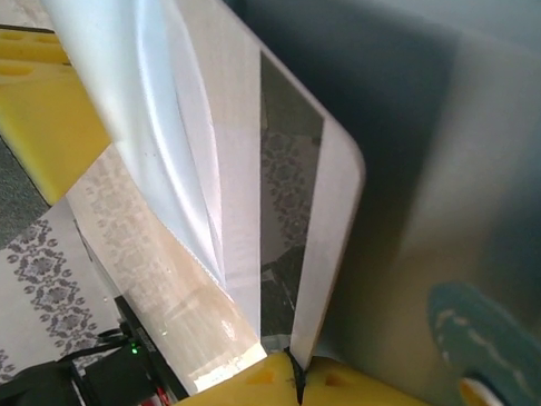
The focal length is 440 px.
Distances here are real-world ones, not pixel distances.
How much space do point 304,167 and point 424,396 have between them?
0.175 ft

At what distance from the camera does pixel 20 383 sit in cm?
41.0

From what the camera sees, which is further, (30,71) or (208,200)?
(30,71)

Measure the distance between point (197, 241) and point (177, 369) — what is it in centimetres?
31.3

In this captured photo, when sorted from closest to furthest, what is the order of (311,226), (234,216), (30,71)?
(311,226) → (234,216) → (30,71)

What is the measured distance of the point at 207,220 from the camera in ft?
0.345

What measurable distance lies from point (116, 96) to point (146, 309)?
0.317 m

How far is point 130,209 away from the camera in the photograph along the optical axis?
268 millimetres

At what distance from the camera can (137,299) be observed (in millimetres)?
425

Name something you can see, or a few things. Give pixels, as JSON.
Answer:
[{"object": "lifted clear sleeve", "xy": [156, 110]}]

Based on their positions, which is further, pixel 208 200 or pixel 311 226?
pixel 208 200

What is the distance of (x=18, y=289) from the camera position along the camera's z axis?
0.685 m

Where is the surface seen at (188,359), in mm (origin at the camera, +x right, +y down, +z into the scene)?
(-58, 111, 311)

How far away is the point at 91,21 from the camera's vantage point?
0.330 ft

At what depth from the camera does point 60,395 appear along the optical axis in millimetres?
413

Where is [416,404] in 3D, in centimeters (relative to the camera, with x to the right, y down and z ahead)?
(2.3, 3.2, 6.7)

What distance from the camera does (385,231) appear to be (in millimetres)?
75

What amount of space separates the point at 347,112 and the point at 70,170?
8.9 cm
